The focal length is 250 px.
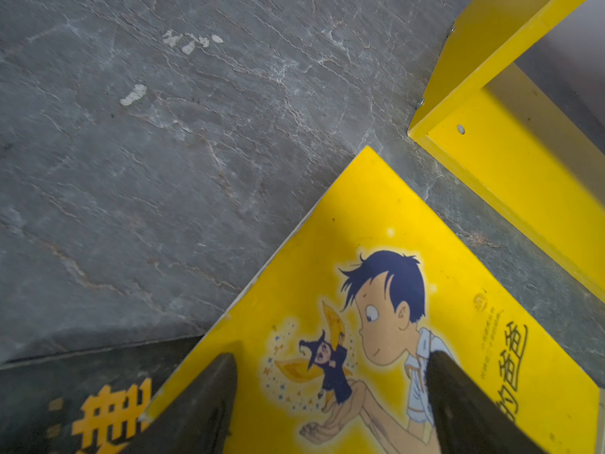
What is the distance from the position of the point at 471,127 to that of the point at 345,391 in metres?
0.246

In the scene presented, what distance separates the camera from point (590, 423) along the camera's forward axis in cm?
14.2

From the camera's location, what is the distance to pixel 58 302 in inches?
5.01

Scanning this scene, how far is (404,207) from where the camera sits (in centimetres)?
13.9

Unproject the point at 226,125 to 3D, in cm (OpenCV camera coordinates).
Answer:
(-4.9, -6.2, 17.2)

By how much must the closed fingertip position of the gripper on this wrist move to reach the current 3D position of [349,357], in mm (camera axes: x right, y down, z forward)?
(14, 6, 22)

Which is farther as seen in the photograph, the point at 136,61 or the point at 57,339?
the point at 136,61

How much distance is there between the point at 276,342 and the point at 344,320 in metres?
0.032

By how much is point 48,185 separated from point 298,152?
13.4cm

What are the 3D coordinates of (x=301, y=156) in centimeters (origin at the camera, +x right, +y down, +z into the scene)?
(0.0, -4.8, 18.3)

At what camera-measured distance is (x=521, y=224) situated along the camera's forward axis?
0.230 meters

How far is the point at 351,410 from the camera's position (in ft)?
0.365

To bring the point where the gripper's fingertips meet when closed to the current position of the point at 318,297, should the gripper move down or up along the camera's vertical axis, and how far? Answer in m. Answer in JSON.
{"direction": "up", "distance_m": 0.020}

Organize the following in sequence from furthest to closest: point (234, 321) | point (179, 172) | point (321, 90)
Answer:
point (321, 90) → point (179, 172) → point (234, 321)

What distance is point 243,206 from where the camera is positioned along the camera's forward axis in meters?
0.162

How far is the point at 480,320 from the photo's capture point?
0.454 feet

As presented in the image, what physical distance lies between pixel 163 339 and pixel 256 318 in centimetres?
6.0

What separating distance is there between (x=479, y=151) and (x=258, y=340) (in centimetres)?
24.9

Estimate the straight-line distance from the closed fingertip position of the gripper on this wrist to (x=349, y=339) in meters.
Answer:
0.028

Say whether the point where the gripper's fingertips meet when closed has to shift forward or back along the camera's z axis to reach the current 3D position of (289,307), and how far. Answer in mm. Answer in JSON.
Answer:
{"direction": "forward", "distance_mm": 18}

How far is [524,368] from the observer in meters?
0.138

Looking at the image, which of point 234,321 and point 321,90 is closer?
point 234,321

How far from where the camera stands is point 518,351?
0.459 feet

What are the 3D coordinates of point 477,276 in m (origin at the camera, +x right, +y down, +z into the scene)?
(0.104, 0.027, 0.143)

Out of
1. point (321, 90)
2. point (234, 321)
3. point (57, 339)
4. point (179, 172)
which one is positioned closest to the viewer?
point (234, 321)

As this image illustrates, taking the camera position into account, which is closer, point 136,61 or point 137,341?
point 137,341

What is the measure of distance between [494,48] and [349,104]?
101 millimetres
